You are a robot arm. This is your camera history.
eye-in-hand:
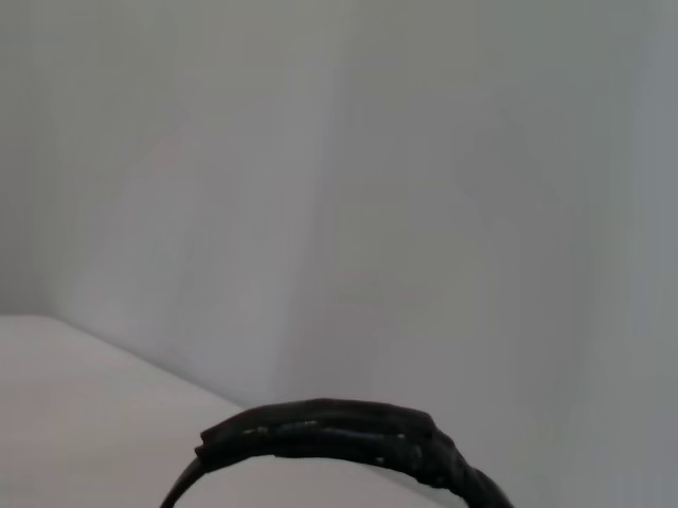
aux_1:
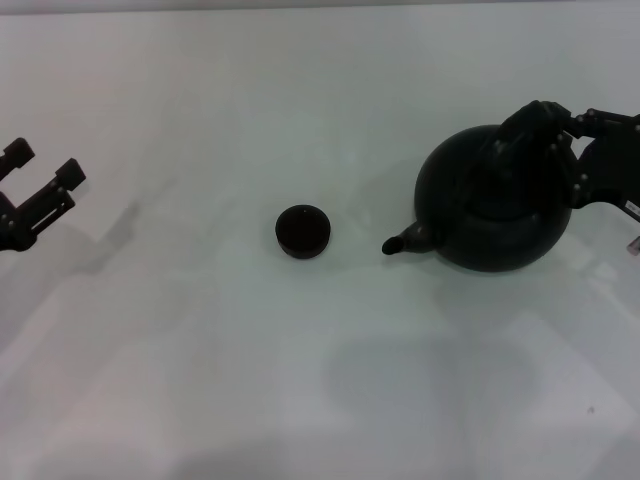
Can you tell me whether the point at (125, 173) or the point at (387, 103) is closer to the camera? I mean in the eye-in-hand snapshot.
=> point at (387, 103)
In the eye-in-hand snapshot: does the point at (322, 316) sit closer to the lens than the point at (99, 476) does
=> no
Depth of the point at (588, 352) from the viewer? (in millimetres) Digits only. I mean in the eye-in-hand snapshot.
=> 452
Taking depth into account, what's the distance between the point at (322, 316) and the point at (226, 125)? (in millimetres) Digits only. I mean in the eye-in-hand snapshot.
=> 240
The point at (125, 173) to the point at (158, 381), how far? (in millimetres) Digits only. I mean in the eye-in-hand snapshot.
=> 271
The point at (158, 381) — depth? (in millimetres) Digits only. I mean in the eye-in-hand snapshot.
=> 697
